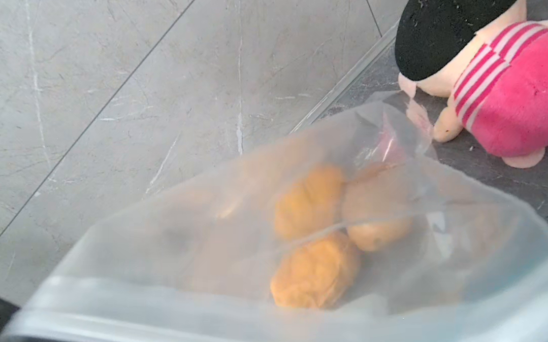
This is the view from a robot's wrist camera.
Distance of point (177, 54) from the lens?
about 438 millimetres
camera to point (211, 111) distance pls
about 488 millimetres
Depth reading at point (159, 82)?
about 446 millimetres
How far away does point (483, 169) sit from the point where this was shot?
about 299 millimetres
distance point (159, 82) and point (158, 116)
about 42 millimetres
Depth order question: does point (123, 22) come after point (158, 116) going away from the camera? Return a boolean.
false
Depth of point (236, 108) from the viewer?
about 498 millimetres
